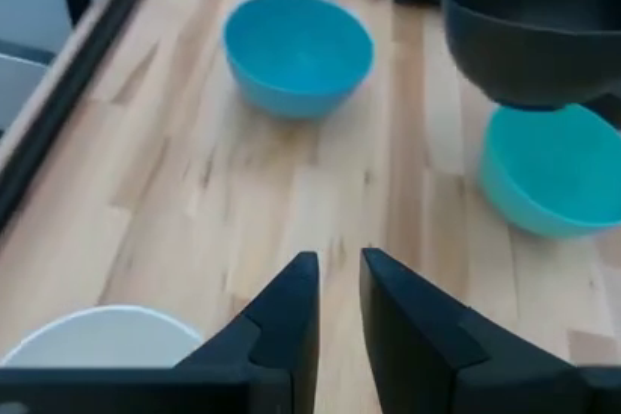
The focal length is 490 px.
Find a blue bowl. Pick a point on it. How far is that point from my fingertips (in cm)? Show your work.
Where the fingertips would meet: pixel (337, 272), depth ≈ 11.0 cm
Blue bowl: pixel (298, 46), depth ≈ 54.4 cm
Ahead = object depth - fingertip depth = 54.4 - 11.0 = 43.4 cm
Right of the fingertips ≈ -0.3 cm
Down from the fingertips ≈ -17.5 cm
Straight-line distance = sqrt(ahead^2 + right^2 + down^2) = sqrt(43.4^2 + (-0.3)^2 + (-17.5)^2) = 46.8 cm
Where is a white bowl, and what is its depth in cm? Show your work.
Position in the image: (108, 337)
Edge pixels: (29, 335), (200, 337)
Size in the image = sqrt((200 - 29)^2 + (337 - 335)^2) = 171 px
Real size ≈ 10.3 cm
Depth = focal length * real size / size in the image = 490 * 10.3 / 171 = 29.5 cm
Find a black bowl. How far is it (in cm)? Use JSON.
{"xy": [550, 37], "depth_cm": 29.2}
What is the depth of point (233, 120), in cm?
51.0
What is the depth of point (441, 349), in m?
0.06
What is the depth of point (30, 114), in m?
0.46
